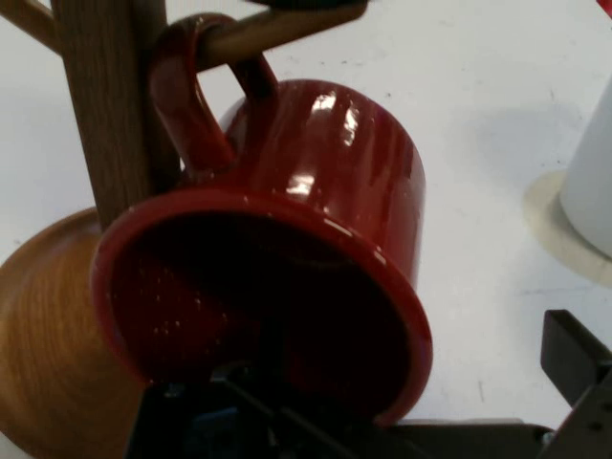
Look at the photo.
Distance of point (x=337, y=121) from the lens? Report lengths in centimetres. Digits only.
17.7
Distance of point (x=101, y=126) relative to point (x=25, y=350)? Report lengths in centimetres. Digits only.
11.9
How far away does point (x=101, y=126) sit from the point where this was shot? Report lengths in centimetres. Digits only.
17.1
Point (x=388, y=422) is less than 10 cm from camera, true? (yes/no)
No.
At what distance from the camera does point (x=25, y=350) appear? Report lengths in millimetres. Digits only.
239
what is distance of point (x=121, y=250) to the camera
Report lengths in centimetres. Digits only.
16.0
